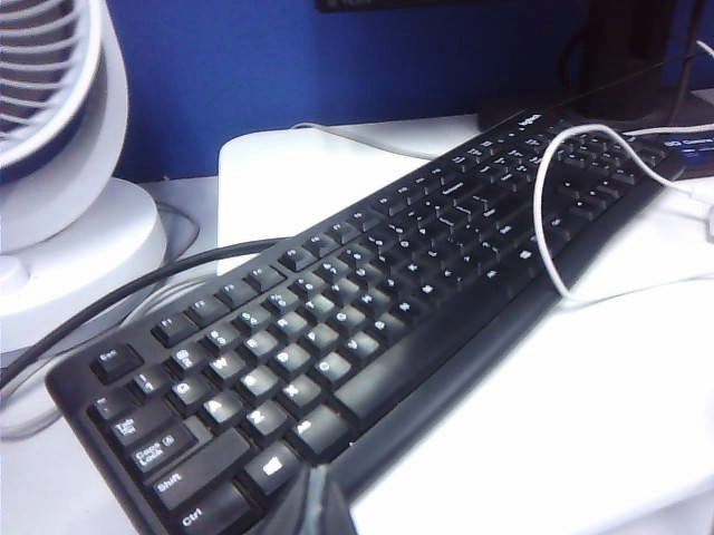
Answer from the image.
spatial distance the surface at 559,229 to the surface at 635,312: 0.063 m
the surface at 653,301 ↔ the black keyboard @ 368,297 distance: 0.169 m
camera-to-surface at 247,379 distance: 0.222 m
measured depth of the black keyboard @ 368,297: 0.260 m
